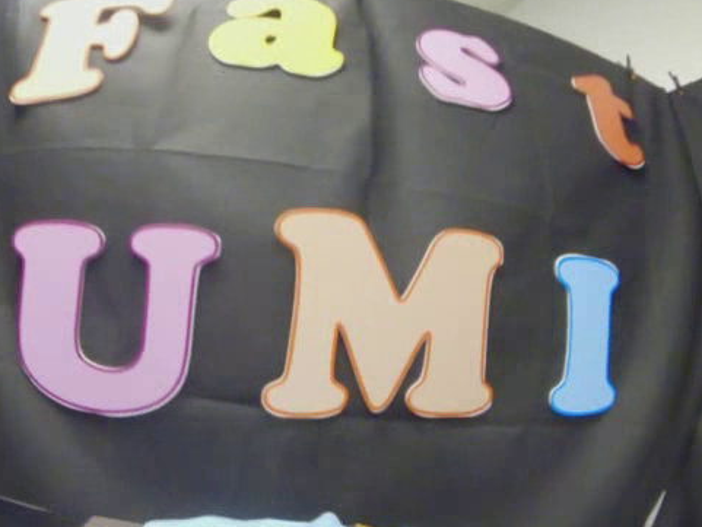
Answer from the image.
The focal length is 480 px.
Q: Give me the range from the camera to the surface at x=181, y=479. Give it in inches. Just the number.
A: 21.0
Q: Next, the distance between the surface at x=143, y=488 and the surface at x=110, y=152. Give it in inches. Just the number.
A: 21.5
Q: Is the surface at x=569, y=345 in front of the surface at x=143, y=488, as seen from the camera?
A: No.
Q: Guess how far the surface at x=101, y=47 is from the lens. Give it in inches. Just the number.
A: 25.5
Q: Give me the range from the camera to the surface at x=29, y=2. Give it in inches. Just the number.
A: 25.1
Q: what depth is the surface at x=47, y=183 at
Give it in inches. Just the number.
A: 23.0
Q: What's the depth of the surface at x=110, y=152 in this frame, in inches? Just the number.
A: 24.0
